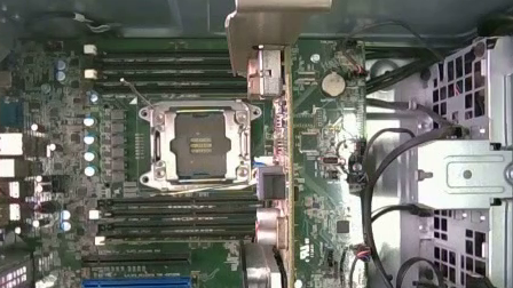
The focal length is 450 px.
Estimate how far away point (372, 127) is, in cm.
40.3
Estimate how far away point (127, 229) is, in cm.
37.8
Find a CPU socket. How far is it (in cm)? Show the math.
Position in the image: (198, 137)
Edges: (150, 146), (250, 146)
Apparent span = 250 − 150 = 100 px
Real span ≈ 8.3 cm
Depth = focal length × real span / apparent span = 450 × 8.3 / 100 = 37.4 cm
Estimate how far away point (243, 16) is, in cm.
12.3
